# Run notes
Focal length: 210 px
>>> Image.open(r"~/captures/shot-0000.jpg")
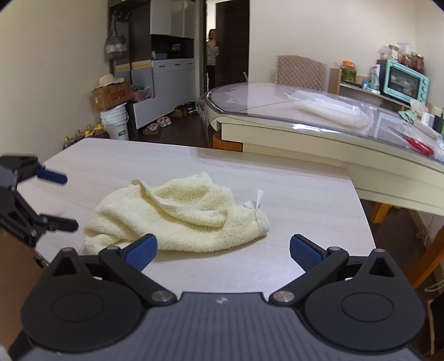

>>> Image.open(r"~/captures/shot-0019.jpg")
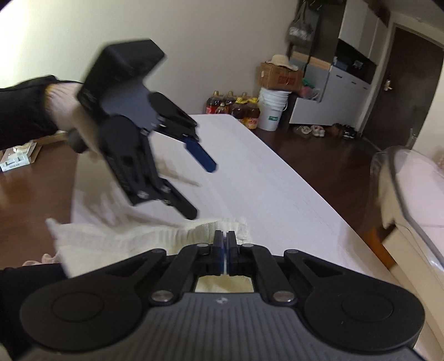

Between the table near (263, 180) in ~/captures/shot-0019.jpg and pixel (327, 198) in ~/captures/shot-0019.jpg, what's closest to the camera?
The table near (263, 180) in ~/captures/shot-0019.jpg.
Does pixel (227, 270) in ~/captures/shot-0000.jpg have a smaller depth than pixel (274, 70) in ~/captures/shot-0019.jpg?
Yes.
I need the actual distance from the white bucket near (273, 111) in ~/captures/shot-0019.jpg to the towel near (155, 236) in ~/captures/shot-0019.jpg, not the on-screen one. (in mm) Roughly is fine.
1843 mm.
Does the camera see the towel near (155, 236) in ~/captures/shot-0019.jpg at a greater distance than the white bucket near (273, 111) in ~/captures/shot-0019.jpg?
No.
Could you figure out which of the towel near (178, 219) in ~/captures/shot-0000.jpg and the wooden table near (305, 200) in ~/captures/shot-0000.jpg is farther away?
The wooden table.
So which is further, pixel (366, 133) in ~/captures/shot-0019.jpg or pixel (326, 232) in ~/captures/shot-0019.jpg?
Pixel (366, 133) in ~/captures/shot-0019.jpg.
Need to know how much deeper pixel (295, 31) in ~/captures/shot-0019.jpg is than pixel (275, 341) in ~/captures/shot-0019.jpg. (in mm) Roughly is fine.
1439 mm.
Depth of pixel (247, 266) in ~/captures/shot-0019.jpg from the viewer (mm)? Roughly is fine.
97 mm.
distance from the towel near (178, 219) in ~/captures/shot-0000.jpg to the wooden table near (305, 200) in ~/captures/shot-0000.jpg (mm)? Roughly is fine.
198 mm.
